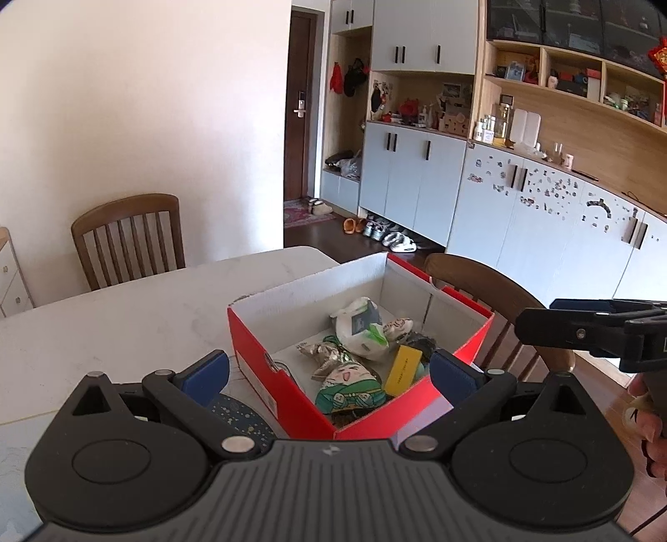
Which is closest to the camera between the surface at (243,365) and the white table at (125,317)?
The surface at (243,365).

Which is closest to the camera between the surface at (399,143) and the surface at (262,151)?
The surface at (262,151).

Which is closest to the camera between the surface at (103,384) and the surface at (255,385)?
The surface at (103,384).

